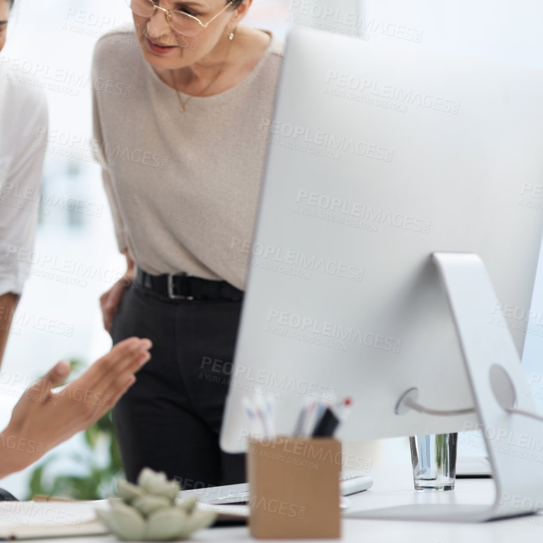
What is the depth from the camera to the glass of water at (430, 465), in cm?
333.9
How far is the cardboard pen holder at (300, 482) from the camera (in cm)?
288.9
